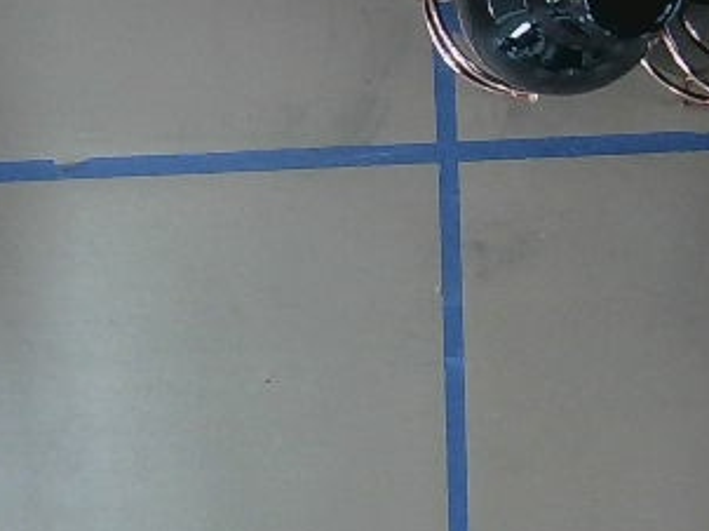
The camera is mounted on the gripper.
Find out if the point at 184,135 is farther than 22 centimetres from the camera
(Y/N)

Y.

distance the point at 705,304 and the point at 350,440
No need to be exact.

About 19 centimetres.

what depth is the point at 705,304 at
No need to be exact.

About 53 centimetres.

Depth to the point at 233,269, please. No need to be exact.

About 54 centimetres.

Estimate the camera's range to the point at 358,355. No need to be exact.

About 54 centimetres.

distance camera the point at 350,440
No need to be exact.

About 55 centimetres.

